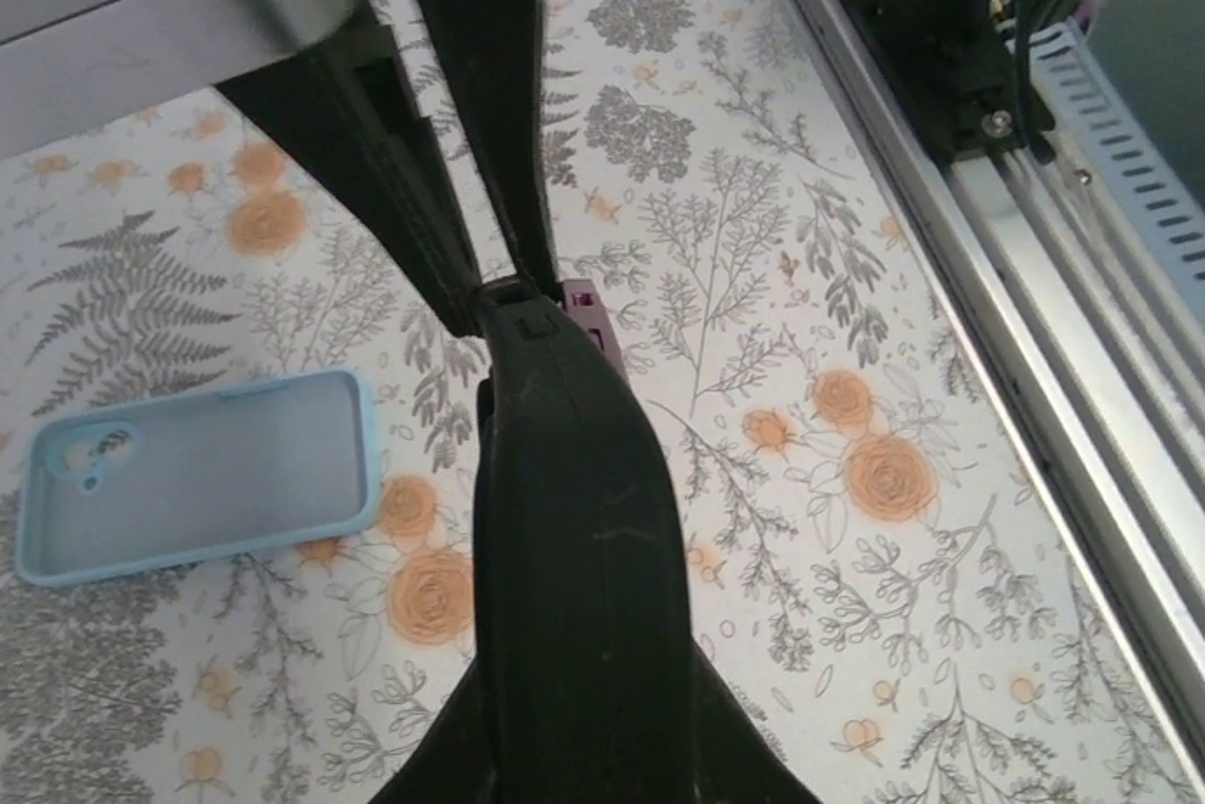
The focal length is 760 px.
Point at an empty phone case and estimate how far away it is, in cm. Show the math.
Location: (208, 499)
Endpoints: (19, 508), (377, 444)
Size in the image = √((377 - 19)² + (508 - 444)²) = 364 px
Physical size ≈ 15.7 cm
Depth = focal length · physical size / size in the image = 760 · 15.7 / 364 = 32.8 cm
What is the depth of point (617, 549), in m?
0.064
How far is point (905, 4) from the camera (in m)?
0.416
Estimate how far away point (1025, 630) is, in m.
0.307
